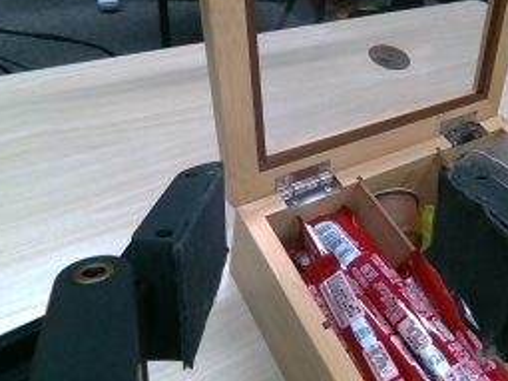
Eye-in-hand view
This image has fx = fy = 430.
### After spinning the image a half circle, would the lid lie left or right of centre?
left

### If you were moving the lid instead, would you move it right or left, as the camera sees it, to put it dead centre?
left

